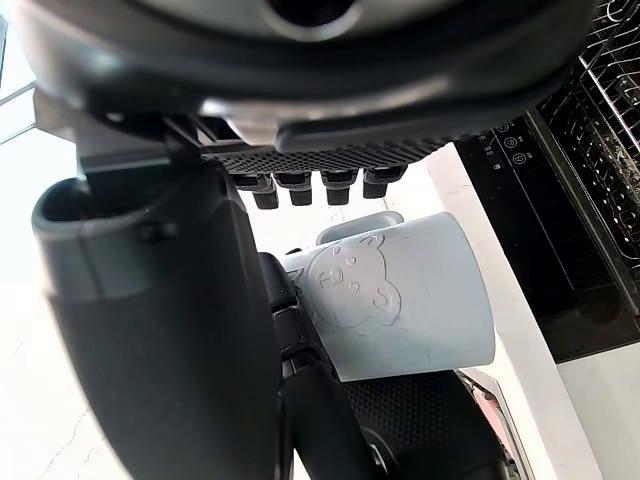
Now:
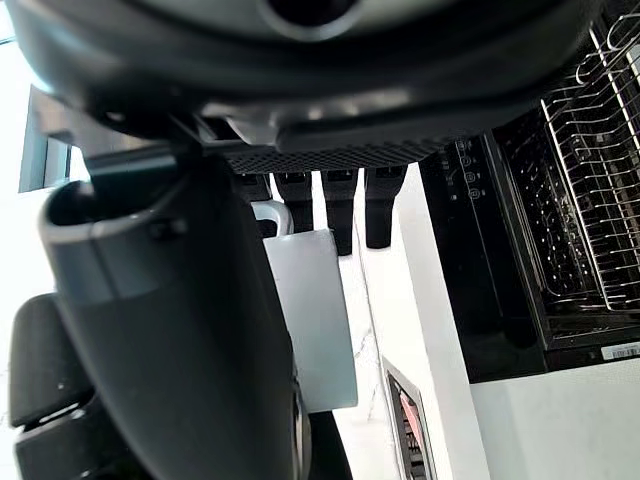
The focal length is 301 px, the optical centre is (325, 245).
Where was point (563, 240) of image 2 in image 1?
[628, 198]
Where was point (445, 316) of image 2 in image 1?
[514, 296]
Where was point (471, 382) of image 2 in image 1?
[557, 362]
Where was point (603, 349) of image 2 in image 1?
out of view
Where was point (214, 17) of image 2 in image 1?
on the gripper
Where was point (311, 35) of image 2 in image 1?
on the gripper
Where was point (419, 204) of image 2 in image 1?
[461, 184]
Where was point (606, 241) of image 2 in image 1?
out of view
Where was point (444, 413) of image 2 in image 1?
[533, 401]
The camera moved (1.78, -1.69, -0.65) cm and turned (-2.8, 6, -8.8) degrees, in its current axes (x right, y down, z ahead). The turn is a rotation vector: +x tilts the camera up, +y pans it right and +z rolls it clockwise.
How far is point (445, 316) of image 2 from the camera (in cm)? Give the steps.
In image 1: (514, 296)
Lens distortion: small
Without the rotation = (514, 296) rotated by (2.8, -6, 8.8) degrees = (463, 303)
Shift in x = 463 - 445 = 18 px
Pixels from centre = 463 - 325 = 138 px
Depth = (focal length · move right - pixels from centre · move ahead) / shift = (301 · 1.78 - 138 · (-0.65)) / 18 = (535.78 - (-89.7)) / 18 = 625.48 / 18 = 34.7 cm
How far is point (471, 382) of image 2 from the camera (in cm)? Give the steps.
In image 1: (557, 362)
Lens distortion: small
Without the rotation = (557, 362) rotated by (2.8, -6, 8.8) degrees = (489, 367)
Shift in x = 489 - 471 = 18 px
Pixels from centre = 489 - 325 = 164 px
Depth = (focal length · move right - pixels from centre · move ahead) / shift = (301 · 1.78 - 164 · (-0.65)) / 18 = (535.78 - (-106.6)) / 18 = 642.38 / 18 = 35.7 cm
